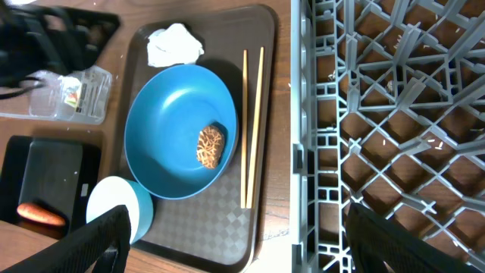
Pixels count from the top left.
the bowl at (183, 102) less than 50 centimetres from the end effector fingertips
Yes

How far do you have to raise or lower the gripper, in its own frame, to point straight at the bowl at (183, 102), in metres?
Down: 0.054 metres

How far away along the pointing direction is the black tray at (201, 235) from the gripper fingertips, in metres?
About 0.207 metres

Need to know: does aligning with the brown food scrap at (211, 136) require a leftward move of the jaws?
Yes

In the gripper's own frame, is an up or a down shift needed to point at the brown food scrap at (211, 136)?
Down

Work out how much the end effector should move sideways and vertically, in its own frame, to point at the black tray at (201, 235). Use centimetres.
Left: 6.2 centimetres / down: 22.6 centimetres

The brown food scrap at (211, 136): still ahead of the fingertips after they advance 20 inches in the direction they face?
No

